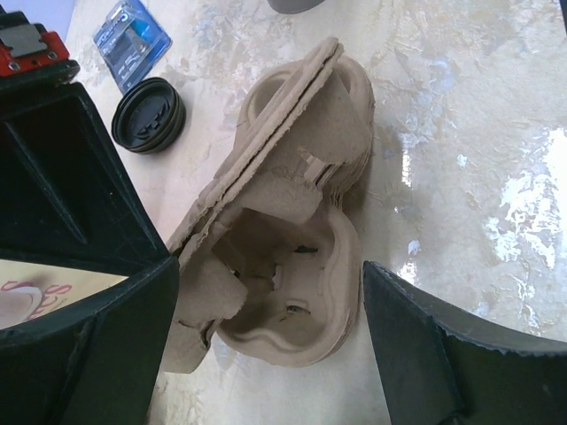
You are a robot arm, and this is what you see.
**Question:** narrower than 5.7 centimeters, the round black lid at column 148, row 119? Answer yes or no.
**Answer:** No.

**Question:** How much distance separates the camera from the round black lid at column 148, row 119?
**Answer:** About 409 millimeters from the camera.

